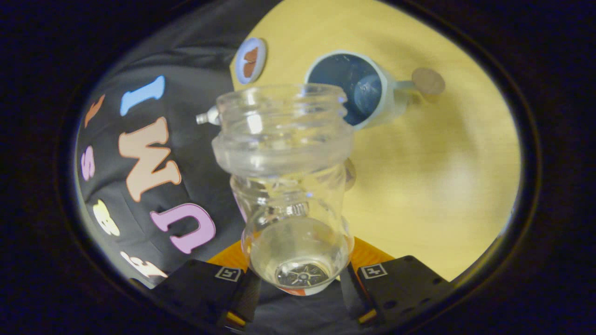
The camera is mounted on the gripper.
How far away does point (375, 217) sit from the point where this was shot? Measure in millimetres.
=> About 220 mm.
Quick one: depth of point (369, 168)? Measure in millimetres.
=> About 198 mm.
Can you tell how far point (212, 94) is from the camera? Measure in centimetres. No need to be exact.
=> About 52 cm.
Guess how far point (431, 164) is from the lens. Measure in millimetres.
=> About 126 mm.
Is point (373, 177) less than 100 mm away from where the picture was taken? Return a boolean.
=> False
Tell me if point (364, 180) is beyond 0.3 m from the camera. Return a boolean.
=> False
